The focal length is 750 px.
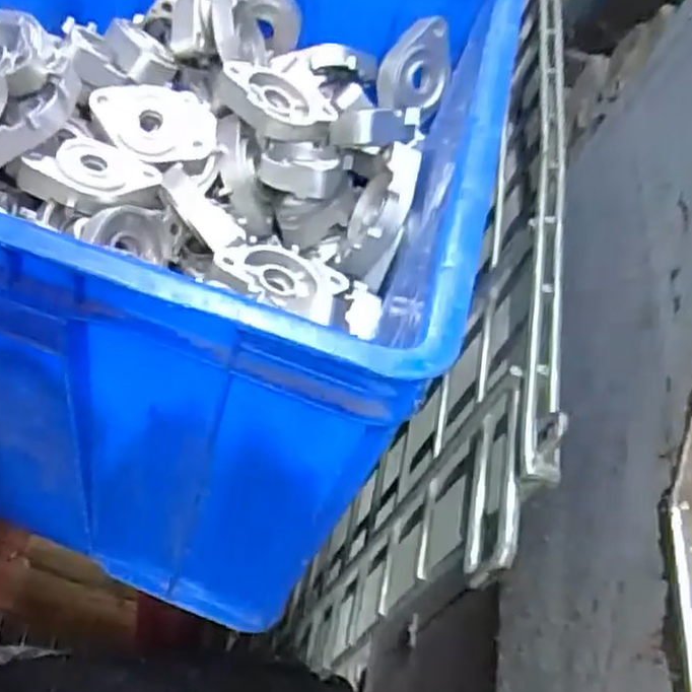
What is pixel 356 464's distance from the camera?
1.179 ft

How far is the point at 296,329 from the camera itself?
298 mm

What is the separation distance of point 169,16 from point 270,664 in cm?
54.1

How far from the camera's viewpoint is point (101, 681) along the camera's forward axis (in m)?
0.410

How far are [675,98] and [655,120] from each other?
0.019 metres

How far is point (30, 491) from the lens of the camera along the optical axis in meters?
0.460

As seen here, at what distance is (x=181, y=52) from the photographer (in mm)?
651

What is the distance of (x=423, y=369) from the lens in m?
0.302

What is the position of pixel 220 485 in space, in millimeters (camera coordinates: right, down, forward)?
(-73, 77, 401)

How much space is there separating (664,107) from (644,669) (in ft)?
1.055

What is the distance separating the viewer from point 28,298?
0.311 m

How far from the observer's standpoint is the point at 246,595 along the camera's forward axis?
0.470m

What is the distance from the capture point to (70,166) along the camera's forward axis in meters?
0.510

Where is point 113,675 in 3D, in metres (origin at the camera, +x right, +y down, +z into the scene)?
(-0.142, 0.199, 0.419)

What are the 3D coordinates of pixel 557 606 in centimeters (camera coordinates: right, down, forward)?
(9.6, 13.0, 39.9)
